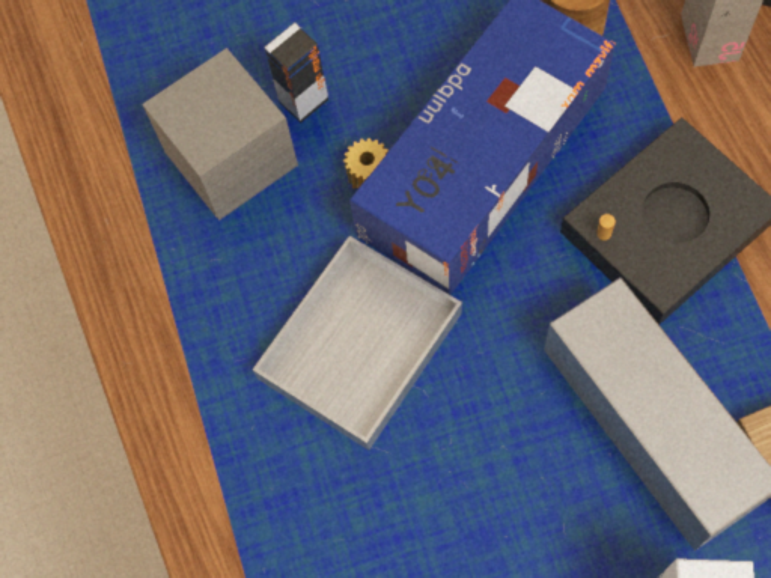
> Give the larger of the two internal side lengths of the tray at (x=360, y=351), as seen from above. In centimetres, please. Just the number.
8.5
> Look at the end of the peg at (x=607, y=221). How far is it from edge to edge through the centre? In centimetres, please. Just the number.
0.8
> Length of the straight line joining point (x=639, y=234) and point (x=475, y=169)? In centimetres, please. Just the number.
9.4
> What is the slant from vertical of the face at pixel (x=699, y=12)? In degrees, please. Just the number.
0
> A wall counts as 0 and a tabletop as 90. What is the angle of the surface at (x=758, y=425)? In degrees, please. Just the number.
90
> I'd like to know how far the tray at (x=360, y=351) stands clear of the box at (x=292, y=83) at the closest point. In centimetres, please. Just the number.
8.3
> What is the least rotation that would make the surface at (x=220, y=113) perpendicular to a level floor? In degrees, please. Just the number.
90
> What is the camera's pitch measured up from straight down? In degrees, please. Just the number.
21
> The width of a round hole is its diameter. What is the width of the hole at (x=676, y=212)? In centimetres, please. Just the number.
3.5
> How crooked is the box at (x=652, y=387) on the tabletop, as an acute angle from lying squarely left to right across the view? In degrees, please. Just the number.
57
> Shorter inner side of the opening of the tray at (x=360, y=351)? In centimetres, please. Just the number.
6.7
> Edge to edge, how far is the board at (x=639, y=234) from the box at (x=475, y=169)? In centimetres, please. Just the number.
2.8
